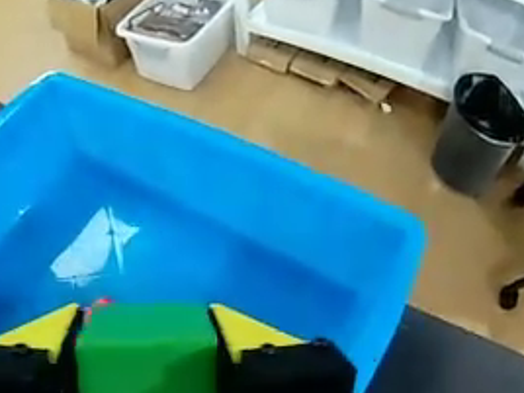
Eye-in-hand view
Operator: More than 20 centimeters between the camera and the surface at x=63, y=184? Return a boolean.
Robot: True
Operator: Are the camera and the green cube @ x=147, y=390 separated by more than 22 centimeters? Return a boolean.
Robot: False
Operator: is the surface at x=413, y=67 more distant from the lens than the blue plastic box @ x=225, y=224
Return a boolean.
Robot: True
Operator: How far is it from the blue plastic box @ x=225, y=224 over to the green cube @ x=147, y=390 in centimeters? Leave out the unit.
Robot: 15.2
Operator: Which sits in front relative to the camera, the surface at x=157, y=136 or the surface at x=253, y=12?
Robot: surface at x=157, y=136
